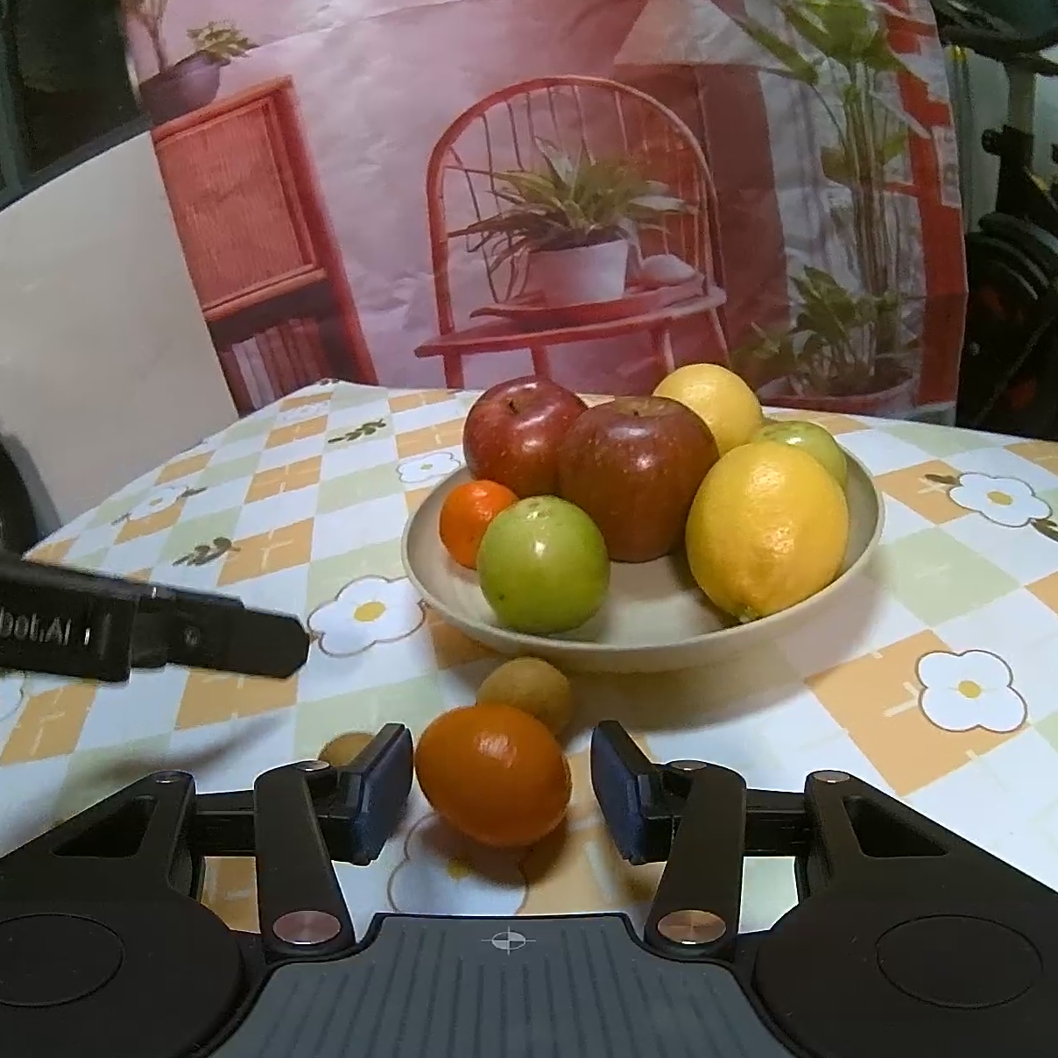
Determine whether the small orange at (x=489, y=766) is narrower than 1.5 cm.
no

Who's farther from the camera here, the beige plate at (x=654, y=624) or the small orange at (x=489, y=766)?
beige plate

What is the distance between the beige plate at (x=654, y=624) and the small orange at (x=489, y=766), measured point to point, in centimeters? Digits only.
11.1

